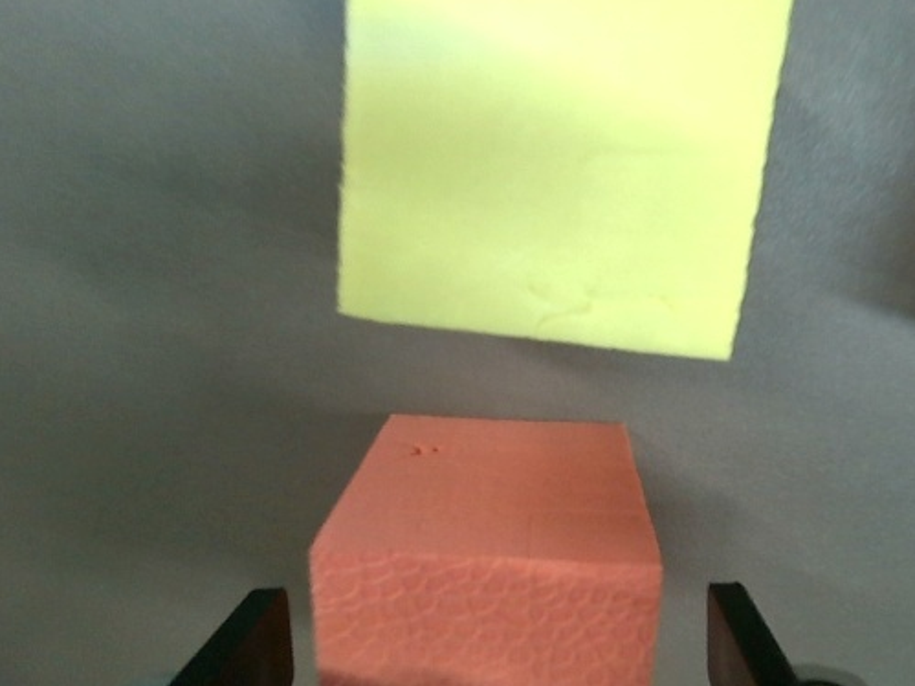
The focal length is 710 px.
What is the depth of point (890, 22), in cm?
15.1
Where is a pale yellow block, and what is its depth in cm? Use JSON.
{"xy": [556, 123], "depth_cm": 10.2}
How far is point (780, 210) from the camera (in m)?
0.161
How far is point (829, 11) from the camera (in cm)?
15.1
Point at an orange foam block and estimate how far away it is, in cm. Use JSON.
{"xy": [488, 562], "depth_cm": 11.8}
